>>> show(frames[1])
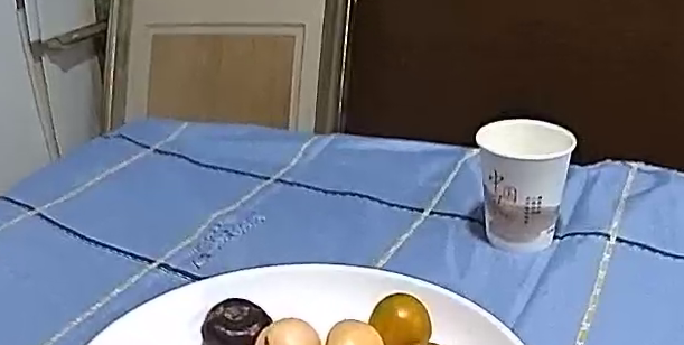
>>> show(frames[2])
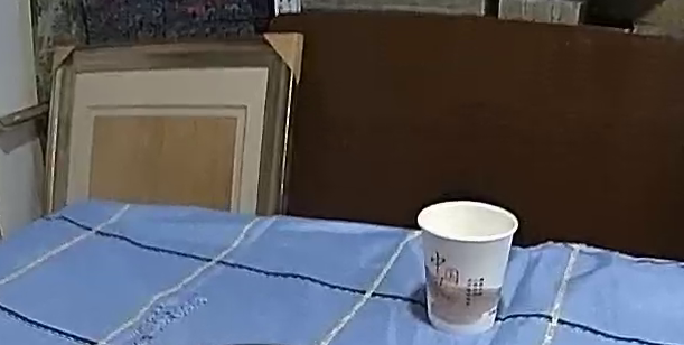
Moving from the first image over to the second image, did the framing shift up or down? up
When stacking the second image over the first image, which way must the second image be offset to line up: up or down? up
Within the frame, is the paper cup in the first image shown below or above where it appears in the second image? above
